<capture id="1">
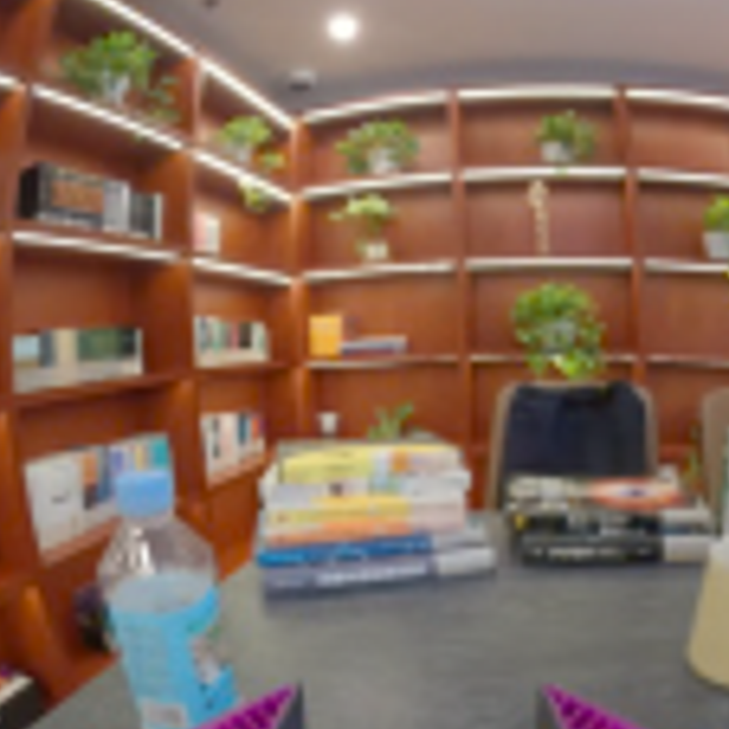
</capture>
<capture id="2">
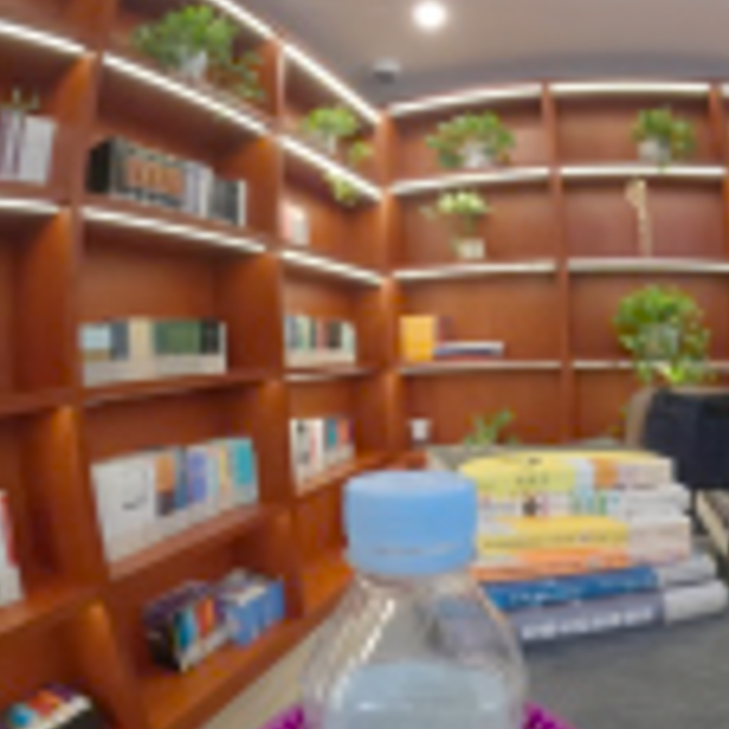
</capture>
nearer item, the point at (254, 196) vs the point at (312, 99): point at (254, 196)
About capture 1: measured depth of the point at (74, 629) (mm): 1544
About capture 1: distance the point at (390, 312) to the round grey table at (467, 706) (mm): 2555
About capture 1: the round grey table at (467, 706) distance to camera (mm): 301
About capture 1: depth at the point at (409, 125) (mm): 2707
